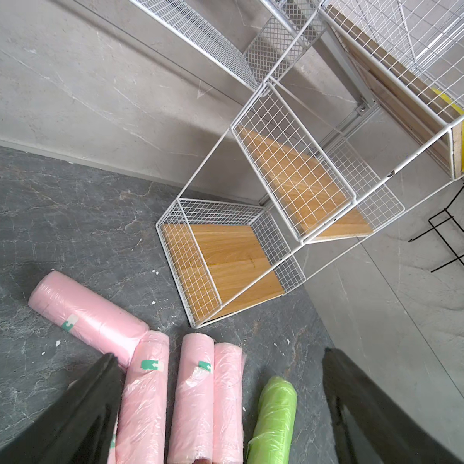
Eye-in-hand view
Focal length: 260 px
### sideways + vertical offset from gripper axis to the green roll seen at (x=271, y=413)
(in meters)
right 0.072 m, then down 0.325 m

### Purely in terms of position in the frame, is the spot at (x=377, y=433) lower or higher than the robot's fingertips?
lower

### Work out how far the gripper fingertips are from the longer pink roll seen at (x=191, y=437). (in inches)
10.6 in

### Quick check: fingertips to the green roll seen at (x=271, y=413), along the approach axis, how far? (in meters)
0.163 m

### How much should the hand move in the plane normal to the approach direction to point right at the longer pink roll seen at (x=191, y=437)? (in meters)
left 0.036 m, then down 0.249 m

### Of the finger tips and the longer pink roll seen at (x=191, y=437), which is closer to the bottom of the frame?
the longer pink roll seen at (x=191, y=437)

